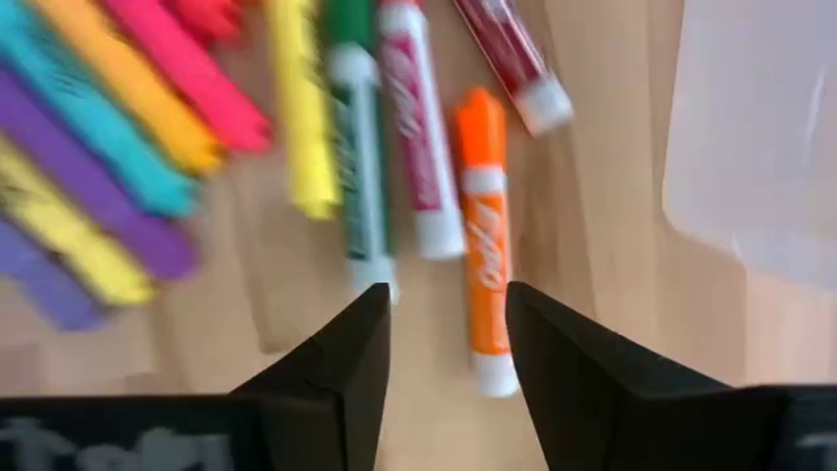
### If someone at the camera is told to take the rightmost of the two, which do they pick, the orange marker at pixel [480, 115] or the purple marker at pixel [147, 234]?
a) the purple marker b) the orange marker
b

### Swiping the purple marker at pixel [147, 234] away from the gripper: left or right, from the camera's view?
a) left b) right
a

